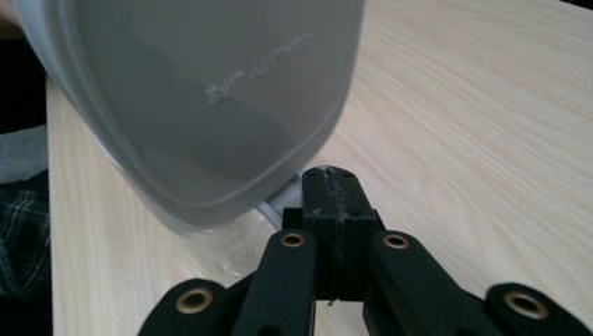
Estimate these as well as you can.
Question: Please tell me the depth of point column 499, row 223 as seen from the camera. (Unit: cm)
Answer: roughly 19.3 cm

Question: Compare the depth of point column 532, row 142 and point column 548, row 91. Which is farther?
Answer: point column 548, row 91

Question: How far off is point column 520, row 214 from whoever took this picture? (Unit: cm)
Answer: roughly 19.6 cm

Question: How far does point column 37, row 223 lie from the point of view of this shot? (Unit: cm)
Answer: roughly 28.3 cm

Question: Relative to the camera, is point column 474, row 16 farther off than point column 455, row 252?
Answer: yes

Question: Distance, point column 499, row 223 to point column 37, row 223? (Unit: cm)
Answer: roughly 38.5 cm

Question: how far point column 455, row 252 from point column 532, row 142
(Unit: cm)
Answer: roughly 12.6 cm

Question: Calculate the distance from point column 520, row 214 to point column 474, row 16. (Unit: cm)
Answer: roughly 29.4 cm

